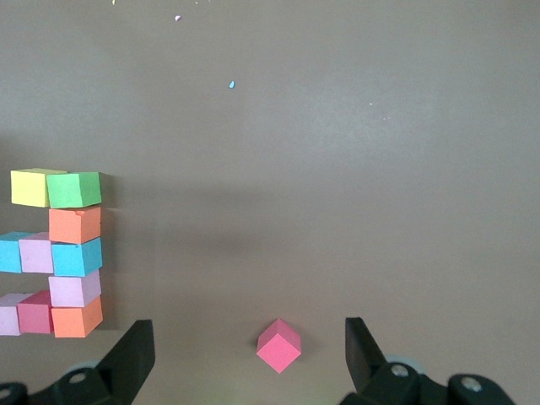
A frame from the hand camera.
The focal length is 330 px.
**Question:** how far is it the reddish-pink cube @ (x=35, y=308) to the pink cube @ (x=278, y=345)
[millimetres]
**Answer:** About 466 millimetres apart.

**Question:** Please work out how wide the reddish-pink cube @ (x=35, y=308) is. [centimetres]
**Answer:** The reddish-pink cube @ (x=35, y=308): about 6.3 centimetres.

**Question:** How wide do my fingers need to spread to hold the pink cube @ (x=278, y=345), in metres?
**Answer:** About 0.078 metres, judging by the image.

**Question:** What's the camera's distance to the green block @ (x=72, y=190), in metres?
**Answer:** It's about 0.566 metres away.

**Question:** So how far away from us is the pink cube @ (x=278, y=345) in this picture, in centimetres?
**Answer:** About 59.7 centimetres from the camera.

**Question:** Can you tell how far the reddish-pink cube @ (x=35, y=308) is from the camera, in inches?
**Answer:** The depth is 24.1 inches.

